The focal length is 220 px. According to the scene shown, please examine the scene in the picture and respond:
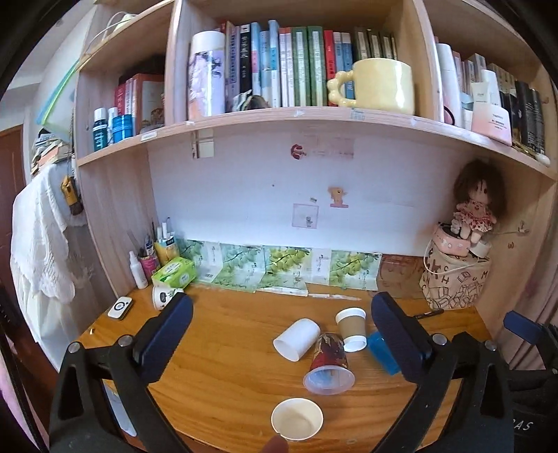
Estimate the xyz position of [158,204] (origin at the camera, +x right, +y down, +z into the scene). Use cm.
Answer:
(-44.8, -10.4, 69.6)

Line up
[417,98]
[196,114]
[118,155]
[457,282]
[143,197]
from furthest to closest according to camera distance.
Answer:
[143,197]
[118,155]
[457,282]
[196,114]
[417,98]

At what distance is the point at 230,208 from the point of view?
64.2 centimetres

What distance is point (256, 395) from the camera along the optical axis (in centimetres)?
31.5

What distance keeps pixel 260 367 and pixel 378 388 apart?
0.246 meters

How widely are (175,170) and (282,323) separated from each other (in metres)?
0.568

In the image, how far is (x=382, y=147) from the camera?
0.478 meters

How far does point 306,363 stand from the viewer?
0.381m

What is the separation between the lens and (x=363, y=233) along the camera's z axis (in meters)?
0.582

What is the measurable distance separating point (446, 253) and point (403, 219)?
0.525 ft

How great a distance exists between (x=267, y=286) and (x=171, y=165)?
50.4cm

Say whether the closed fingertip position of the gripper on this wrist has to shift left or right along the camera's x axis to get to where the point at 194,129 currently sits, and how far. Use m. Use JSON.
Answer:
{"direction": "left", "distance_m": 0.124}

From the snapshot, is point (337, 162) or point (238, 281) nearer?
point (337, 162)

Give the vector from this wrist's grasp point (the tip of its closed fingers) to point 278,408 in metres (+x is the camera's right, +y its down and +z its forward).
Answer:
(-0.002, 0.218, 0.102)

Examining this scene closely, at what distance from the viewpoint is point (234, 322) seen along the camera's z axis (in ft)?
1.641

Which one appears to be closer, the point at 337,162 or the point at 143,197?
the point at 337,162

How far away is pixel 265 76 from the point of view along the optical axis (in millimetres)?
330

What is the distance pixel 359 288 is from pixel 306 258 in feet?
0.628

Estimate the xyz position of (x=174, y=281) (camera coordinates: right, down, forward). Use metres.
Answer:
(-0.311, 0.143, 0.567)

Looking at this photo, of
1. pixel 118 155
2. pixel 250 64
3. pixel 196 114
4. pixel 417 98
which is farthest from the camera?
pixel 118 155

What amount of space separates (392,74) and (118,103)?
2.246ft

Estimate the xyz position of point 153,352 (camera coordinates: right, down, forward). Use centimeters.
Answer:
(-4.9, 4.6, 6.3)

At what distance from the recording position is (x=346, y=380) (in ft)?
1.000

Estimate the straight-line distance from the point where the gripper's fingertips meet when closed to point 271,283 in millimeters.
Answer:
531

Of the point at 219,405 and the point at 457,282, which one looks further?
the point at 457,282

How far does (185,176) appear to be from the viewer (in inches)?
24.78

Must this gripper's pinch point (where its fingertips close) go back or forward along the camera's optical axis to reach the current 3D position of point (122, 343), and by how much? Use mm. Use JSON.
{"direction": "back", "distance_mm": 71}
